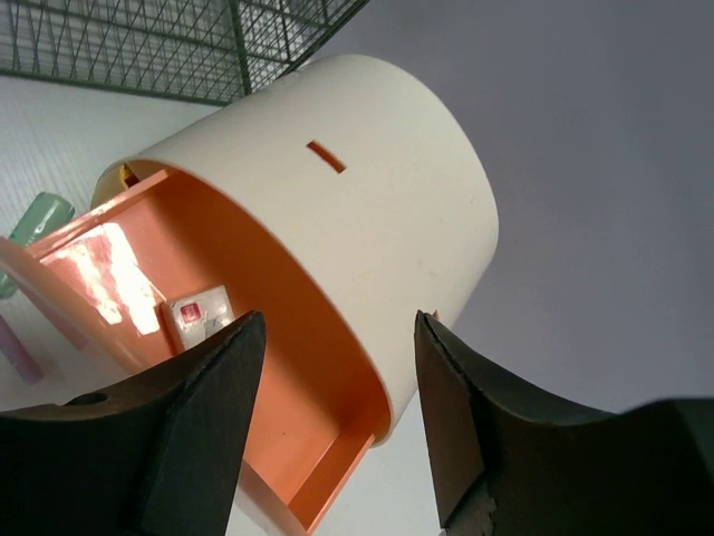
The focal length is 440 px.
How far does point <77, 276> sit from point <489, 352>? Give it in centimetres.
42.9 centimetres.
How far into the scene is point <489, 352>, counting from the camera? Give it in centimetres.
50.7 centimetres.
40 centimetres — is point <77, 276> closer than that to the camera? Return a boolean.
True
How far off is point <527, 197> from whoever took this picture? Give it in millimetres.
411 millimetres.
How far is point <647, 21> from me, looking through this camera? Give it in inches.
12.1 inches.
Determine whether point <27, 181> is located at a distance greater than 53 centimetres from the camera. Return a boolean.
False
